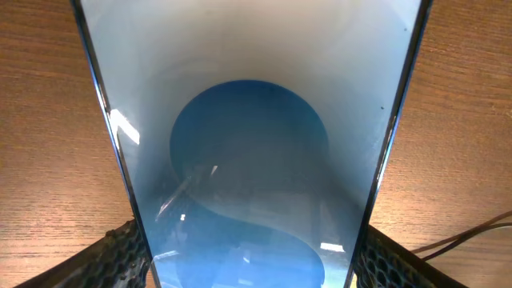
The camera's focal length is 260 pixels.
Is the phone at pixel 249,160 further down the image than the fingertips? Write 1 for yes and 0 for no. 0
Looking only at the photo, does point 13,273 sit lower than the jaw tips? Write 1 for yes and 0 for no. 1
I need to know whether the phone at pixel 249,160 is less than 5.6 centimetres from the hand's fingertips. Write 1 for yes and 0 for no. 1
